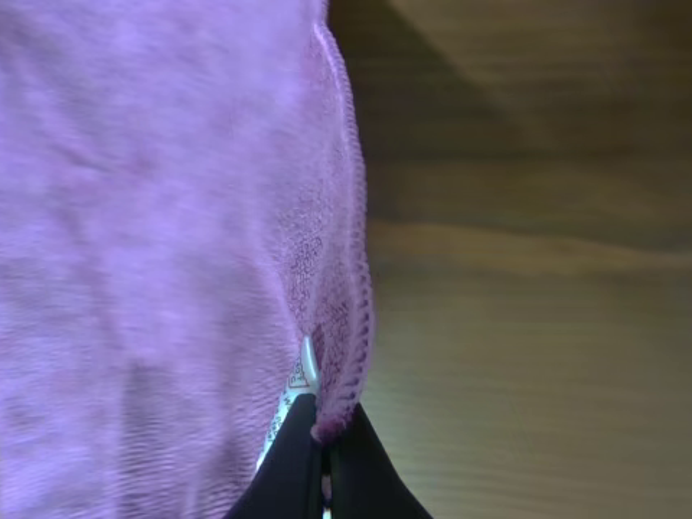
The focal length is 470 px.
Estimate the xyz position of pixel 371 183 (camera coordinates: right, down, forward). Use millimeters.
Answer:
(10, -31, 191)

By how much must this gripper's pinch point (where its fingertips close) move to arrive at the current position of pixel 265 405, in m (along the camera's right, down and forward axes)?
(-0.023, 0.018, 0.073)

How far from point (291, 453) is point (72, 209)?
0.534 feet

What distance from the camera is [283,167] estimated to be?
170 millimetres

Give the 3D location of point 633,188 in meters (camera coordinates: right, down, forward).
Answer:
(0.108, -0.027, 0.182)

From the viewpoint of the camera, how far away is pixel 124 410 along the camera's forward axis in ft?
0.581

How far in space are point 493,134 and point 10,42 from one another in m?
0.200

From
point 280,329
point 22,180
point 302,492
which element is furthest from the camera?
point 22,180

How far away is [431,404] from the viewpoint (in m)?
0.191

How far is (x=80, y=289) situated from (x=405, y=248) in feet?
0.436

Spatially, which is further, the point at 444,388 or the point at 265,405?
the point at 444,388

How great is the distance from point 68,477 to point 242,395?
0.286 feet

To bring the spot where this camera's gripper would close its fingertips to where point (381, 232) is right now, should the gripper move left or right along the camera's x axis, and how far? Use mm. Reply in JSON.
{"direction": "right", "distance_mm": 20}

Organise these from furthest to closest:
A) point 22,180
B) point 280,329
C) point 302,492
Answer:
point 22,180 > point 280,329 > point 302,492

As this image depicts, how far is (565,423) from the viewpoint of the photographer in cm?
18.6

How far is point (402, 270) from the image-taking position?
190 mm

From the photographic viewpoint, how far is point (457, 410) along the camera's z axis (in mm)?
190

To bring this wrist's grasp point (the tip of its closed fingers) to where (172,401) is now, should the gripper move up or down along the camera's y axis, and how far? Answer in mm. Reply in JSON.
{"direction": "down", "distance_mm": 19}

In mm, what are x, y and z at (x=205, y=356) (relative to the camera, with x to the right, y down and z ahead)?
(-53, 37, 173)

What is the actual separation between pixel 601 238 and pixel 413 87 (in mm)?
93

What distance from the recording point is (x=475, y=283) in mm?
188

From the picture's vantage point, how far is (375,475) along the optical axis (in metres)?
0.062

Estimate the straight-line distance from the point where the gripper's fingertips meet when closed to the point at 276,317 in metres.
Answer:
0.077

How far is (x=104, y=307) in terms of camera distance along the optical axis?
18.0 centimetres

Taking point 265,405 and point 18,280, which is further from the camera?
point 18,280

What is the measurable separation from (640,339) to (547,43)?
0.118 meters
